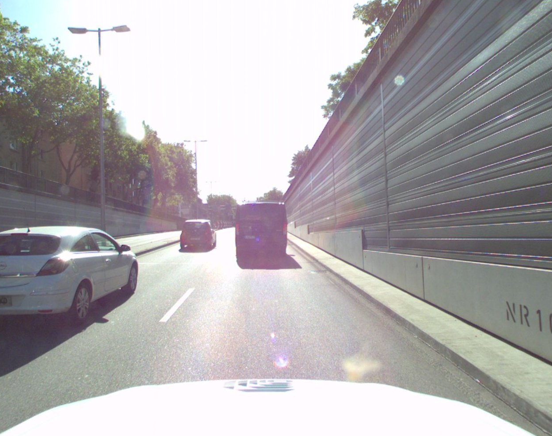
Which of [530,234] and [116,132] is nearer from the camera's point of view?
[530,234]

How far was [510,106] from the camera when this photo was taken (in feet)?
15.2

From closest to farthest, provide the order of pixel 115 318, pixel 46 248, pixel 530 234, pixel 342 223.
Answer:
pixel 530 234 < pixel 46 248 < pixel 115 318 < pixel 342 223

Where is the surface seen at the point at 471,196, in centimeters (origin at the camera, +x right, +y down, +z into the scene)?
(244, -27, 552)

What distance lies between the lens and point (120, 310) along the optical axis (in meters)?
7.25

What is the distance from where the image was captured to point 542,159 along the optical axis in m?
4.18

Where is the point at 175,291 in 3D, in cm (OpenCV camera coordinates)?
(-220, 155, 914)

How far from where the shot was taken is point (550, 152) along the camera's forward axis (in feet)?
13.3

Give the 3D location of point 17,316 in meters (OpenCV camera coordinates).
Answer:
(-3.14, 1.17, 5.00)

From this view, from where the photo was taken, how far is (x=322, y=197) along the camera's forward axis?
17919 millimetres

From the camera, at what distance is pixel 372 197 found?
10118 millimetres

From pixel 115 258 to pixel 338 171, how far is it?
8.49m

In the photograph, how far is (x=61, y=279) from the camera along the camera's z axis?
18.1 feet

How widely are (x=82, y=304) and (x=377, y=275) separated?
6261 mm

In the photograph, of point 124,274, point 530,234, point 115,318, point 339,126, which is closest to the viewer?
point 530,234

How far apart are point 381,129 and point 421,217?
277cm

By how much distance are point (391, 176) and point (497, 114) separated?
12.4ft

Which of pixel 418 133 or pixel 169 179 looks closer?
pixel 418 133

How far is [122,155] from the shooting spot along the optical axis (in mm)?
48790

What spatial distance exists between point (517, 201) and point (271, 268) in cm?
914

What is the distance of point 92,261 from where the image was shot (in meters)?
6.56

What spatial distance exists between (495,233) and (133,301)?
610 centimetres

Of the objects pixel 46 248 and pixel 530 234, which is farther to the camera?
pixel 46 248
